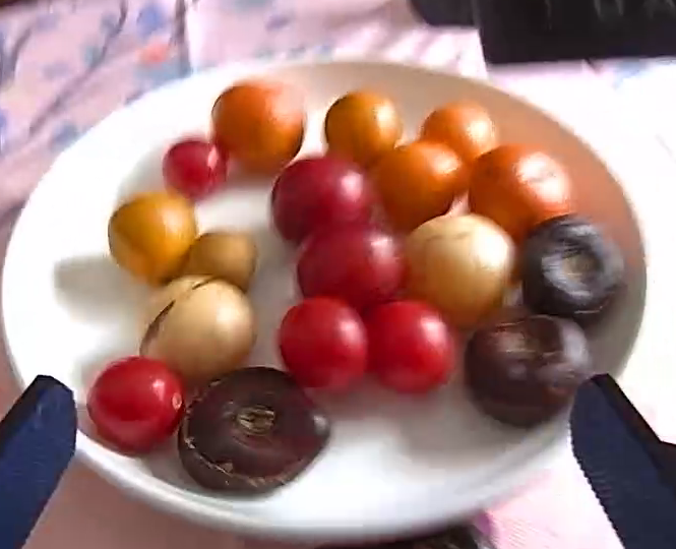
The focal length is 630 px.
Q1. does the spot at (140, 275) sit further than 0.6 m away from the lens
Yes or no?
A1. No

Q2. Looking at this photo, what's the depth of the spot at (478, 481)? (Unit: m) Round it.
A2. 0.17 m

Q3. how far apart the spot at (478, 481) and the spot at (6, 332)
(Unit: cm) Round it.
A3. 16 cm

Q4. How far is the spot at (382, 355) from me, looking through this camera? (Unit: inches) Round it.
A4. 8 in

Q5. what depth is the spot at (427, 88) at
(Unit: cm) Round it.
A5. 32 cm

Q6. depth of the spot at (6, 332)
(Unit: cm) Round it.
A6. 20 cm

